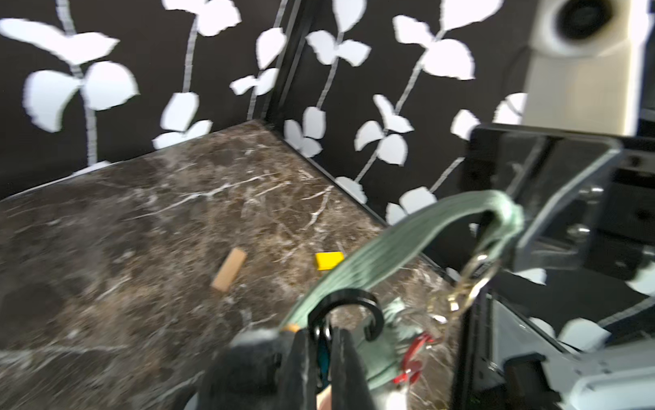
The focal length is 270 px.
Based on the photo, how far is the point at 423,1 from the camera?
54.1 cm

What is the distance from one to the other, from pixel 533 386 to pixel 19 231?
73.7cm

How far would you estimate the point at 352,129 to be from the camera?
2.419ft

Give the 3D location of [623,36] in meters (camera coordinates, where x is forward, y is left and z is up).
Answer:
(0.109, -0.122, 0.065)

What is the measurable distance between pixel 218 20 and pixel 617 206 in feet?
1.977

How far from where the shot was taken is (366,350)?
0.179 metres

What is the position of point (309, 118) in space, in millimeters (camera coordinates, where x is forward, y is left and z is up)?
(790, 55, 240)

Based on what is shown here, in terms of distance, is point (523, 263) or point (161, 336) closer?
point (523, 263)

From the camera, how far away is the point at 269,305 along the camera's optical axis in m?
0.457

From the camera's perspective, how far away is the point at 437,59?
57.2cm

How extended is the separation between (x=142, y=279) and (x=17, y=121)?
258 millimetres

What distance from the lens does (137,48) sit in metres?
0.416

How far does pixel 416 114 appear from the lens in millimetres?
641

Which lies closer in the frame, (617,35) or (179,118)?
(617,35)

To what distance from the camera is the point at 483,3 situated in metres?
0.498

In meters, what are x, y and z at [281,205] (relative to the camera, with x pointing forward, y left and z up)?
(0.606, 0.103, 0.002)

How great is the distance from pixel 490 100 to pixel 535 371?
1.485 ft

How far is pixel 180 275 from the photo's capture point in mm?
426

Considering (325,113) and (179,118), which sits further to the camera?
(325,113)

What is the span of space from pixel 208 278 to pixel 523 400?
0.485 meters

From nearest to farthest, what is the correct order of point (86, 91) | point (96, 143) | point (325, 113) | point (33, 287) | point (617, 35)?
1. point (617, 35)
2. point (33, 287)
3. point (86, 91)
4. point (96, 143)
5. point (325, 113)

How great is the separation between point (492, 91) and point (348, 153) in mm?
366

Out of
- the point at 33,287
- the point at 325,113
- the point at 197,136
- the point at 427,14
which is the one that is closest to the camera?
the point at 33,287
